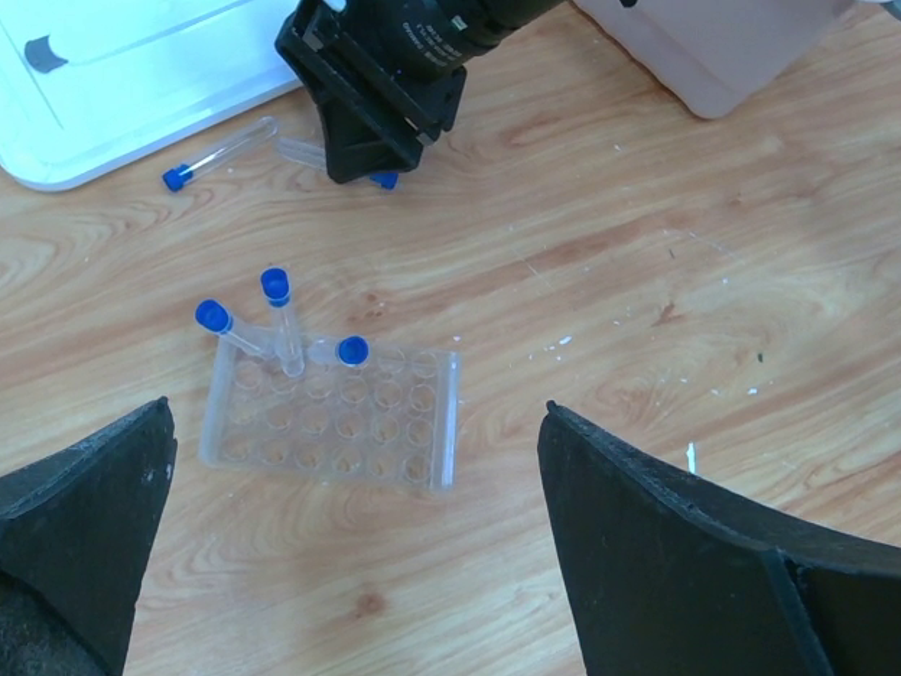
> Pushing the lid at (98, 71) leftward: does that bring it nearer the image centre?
No
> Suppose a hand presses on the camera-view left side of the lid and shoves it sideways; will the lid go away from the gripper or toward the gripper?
Toward the gripper
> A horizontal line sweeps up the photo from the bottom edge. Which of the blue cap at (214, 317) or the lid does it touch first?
The blue cap
